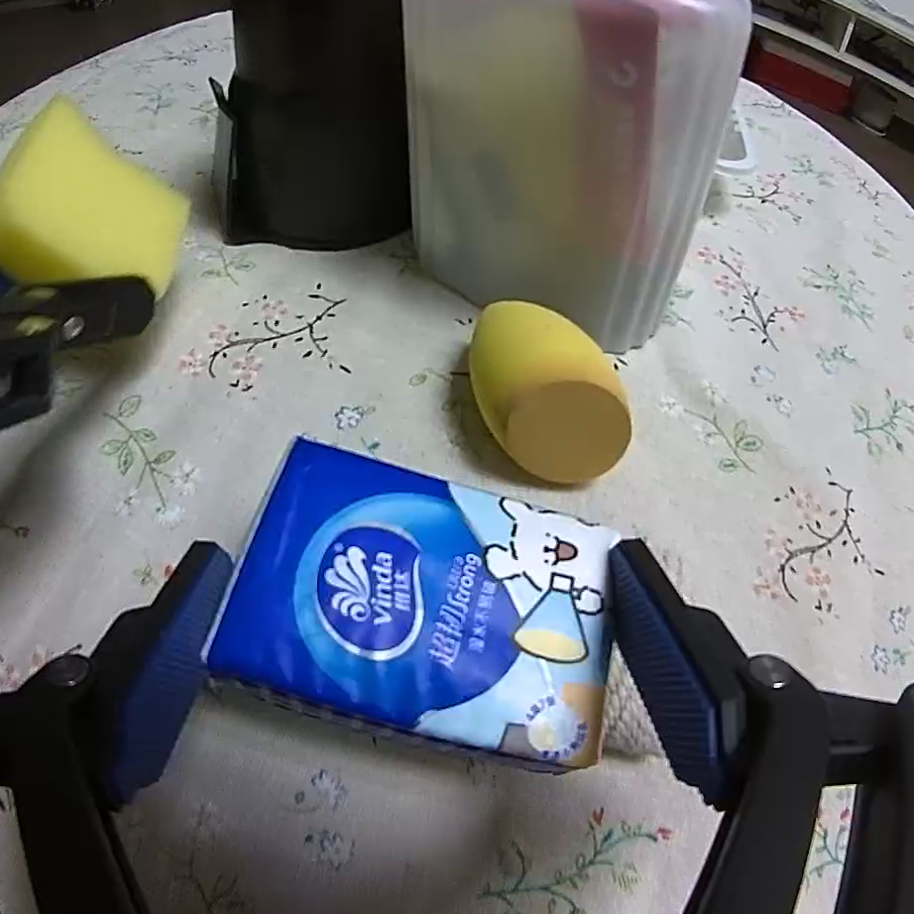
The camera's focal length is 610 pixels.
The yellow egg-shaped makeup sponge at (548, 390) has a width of 4 cm.
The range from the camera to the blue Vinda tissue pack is 10 cm.
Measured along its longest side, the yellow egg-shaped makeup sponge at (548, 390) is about 6 cm.
